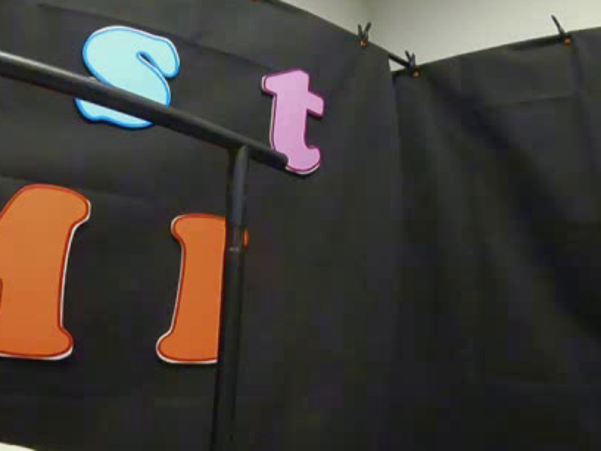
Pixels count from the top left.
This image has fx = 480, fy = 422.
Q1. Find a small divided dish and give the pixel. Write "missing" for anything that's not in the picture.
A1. missing

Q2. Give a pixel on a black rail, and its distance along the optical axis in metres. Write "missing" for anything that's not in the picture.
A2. x=2, y=67, 0.238 m

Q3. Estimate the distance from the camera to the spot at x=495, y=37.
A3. roughly 1.881 m

